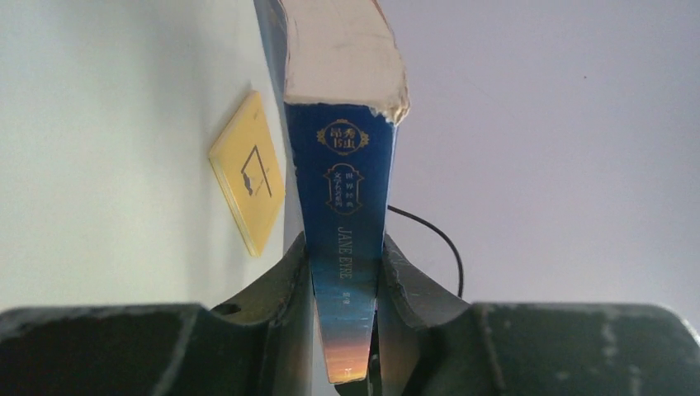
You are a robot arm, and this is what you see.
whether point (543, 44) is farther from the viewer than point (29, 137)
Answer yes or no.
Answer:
yes
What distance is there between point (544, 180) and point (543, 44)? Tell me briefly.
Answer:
0.257 metres or so.
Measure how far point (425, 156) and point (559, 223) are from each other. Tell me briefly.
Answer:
Roughly 0.300 metres in a straight line.
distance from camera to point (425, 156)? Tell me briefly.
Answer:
Roughly 0.722 metres.
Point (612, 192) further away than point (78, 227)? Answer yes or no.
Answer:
yes
